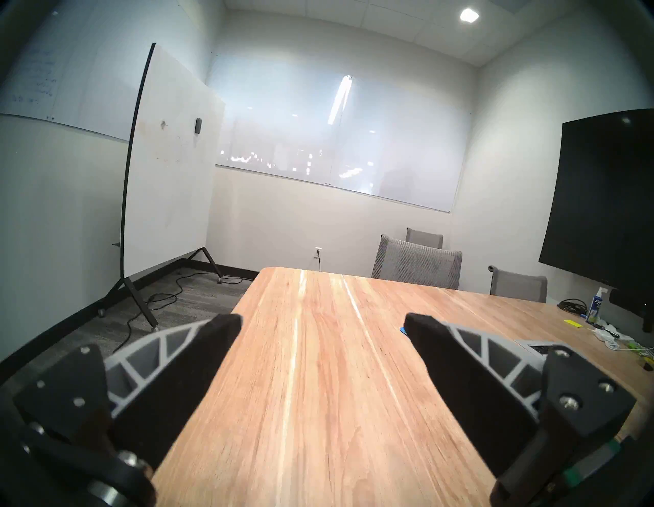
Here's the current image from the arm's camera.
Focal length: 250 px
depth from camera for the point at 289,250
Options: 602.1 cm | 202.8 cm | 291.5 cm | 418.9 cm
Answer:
291.5 cm
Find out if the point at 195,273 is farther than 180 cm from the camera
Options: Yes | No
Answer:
Yes
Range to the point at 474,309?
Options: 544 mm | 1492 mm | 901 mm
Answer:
901 mm
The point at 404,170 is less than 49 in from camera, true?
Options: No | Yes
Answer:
No
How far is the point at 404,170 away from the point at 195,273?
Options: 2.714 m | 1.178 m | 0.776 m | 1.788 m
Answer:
2.714 m
